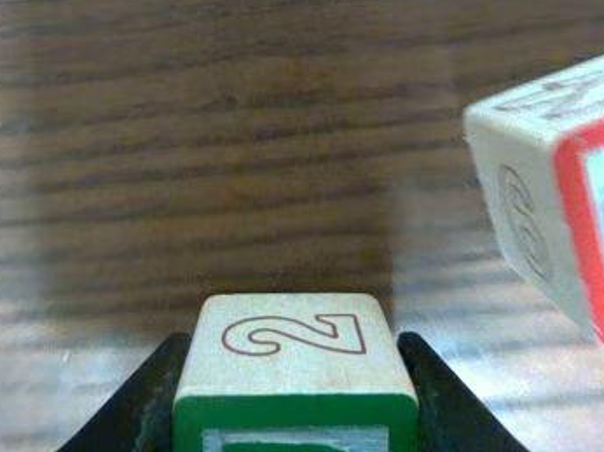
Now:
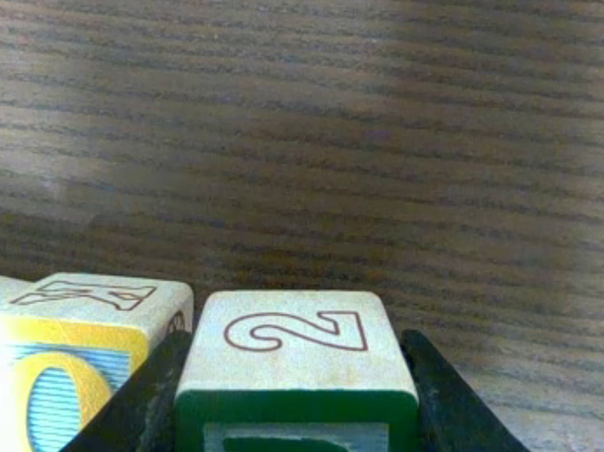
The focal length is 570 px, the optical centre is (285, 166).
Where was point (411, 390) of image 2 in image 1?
on the gripper
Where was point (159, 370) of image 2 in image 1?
on the gripper
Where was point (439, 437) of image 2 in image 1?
on the gripper
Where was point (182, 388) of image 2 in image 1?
on the gripper
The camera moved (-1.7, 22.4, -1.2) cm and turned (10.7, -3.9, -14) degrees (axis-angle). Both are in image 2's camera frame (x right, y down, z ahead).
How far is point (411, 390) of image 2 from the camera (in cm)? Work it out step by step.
Same point in image 1: it moves with the camera, so can't triangulate
Estimated depth ~ 7.3 cm
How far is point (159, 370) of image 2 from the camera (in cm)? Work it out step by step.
Same point in image 1: it moves with the camera, so can't triangulate
Estimated depth ~ 8.0 cm
